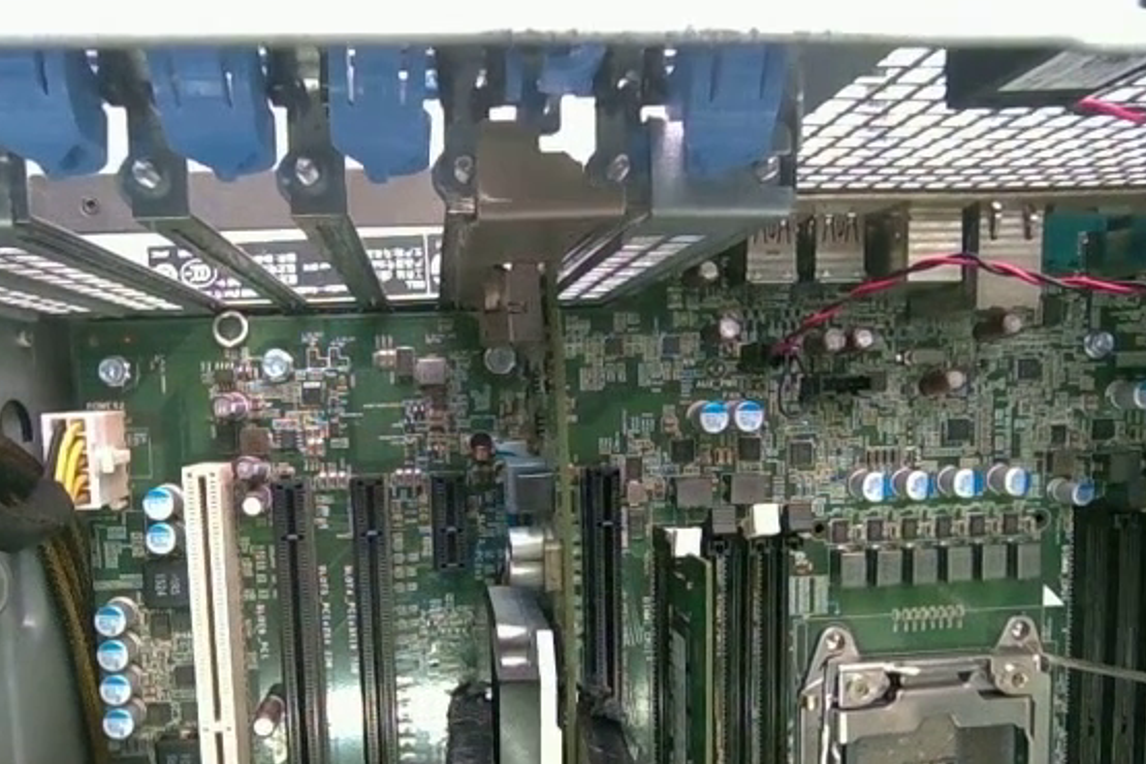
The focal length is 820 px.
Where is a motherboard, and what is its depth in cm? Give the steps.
Pixel: (800, 560)
Edges: (92, 545), (1093, 588)
Apparent span = sqrt((1093 - 92)^2 + (588 - 545)^2) = 1002 px
Actual span: about 27.9 cm
Depth = focal length * actual span / apparent span = 820 * 27.9 / 1002 = 22.8 cm
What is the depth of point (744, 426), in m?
0.215
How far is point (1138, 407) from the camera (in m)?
0.229
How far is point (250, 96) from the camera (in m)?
0.092
